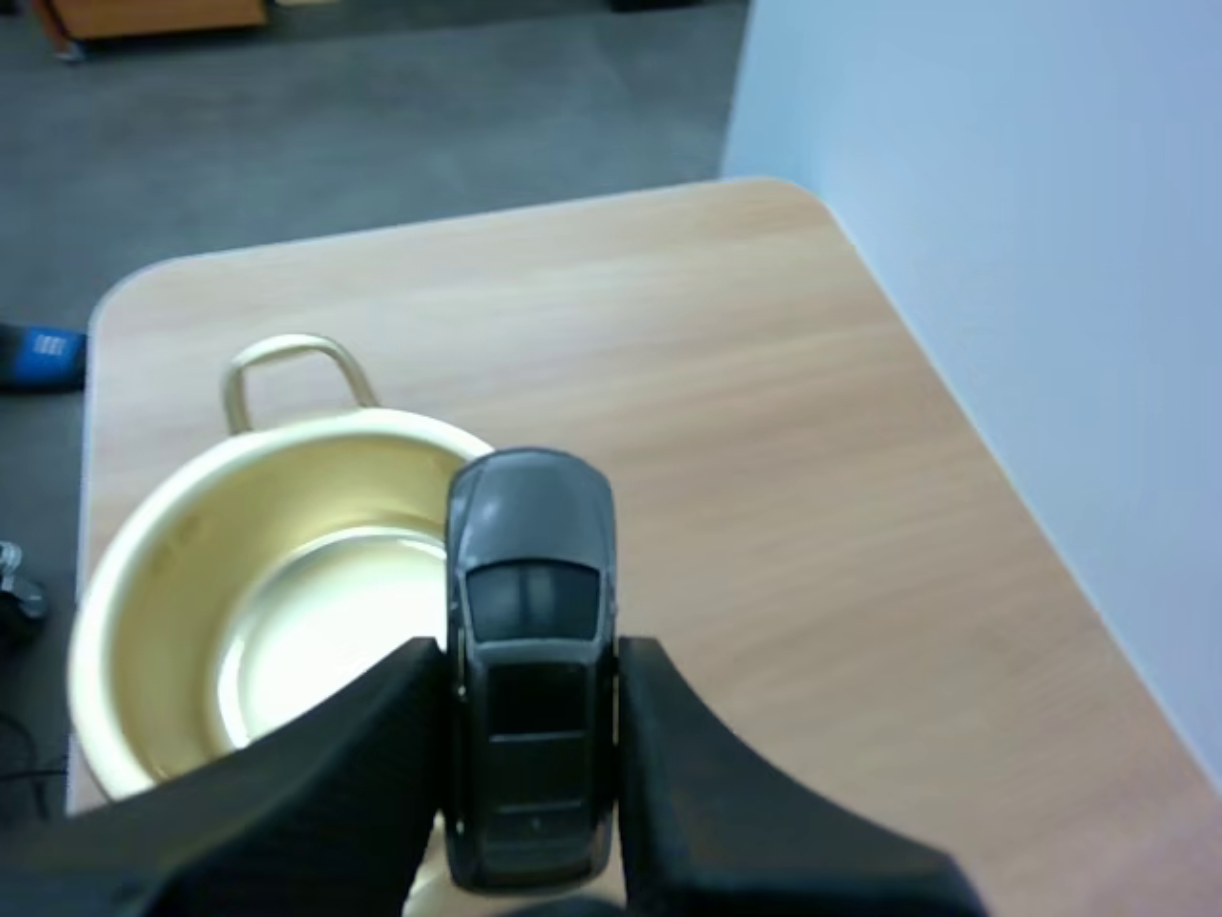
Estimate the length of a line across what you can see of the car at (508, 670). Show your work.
Actual size ≈ 2.3 cm
Opposite edges: (452, 670), (614, 671)
Size in the image = √((614 - 452)² + (671 - 670)²) = 162 px
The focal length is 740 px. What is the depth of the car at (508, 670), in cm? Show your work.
Depth = focal length × actual size / size in the image = 740 × 2.3 / 162 = 10.5 cm
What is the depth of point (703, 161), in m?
1.63
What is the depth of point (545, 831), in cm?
10.6
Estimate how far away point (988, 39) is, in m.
0.34
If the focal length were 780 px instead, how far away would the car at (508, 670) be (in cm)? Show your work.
Depth = focal length × actual size / size in the image = 780 × 2.3 / 162 = 11.1 cm
